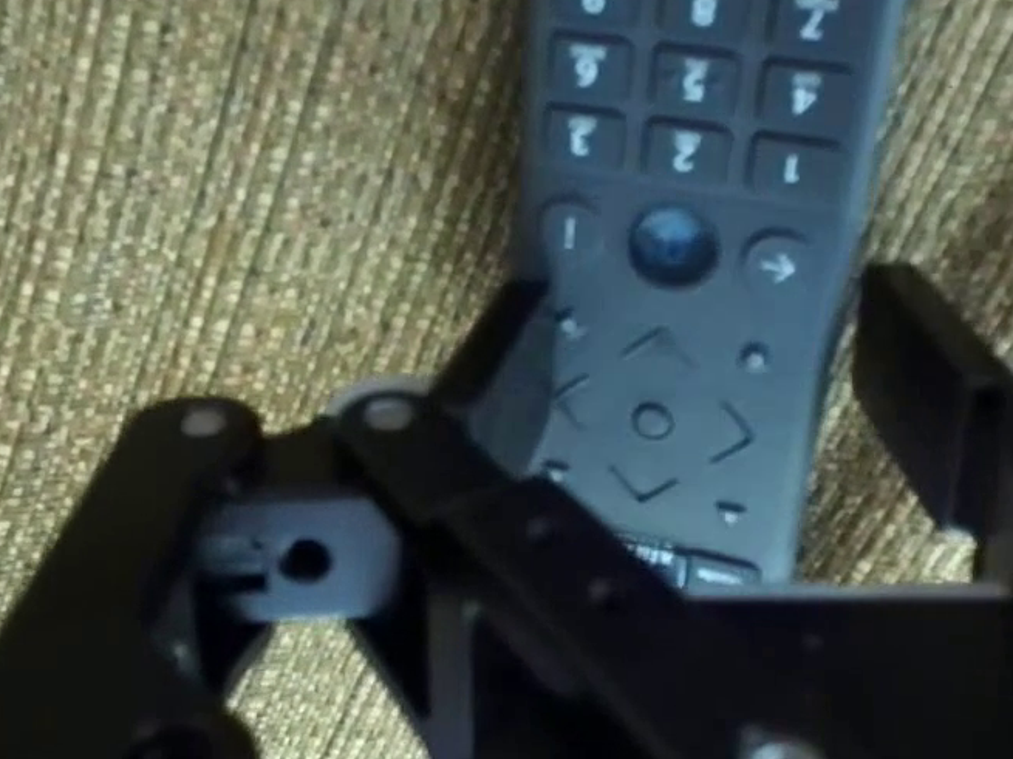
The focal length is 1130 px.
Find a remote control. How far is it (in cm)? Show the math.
Location: (693, 42)
Endpoints: (523, 110), (878, 160)
Size in the image = sqrt((878 - 523)^2 + (160 - 110)^2) = 359 px
Actual size ≈ 4.5 cm
Distance from the camera = focal length * actual size / size in the image = 1130 * 4.5 / 359 = 14.2 cm
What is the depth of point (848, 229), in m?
0.15
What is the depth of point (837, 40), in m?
0.14
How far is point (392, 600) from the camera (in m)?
0.10
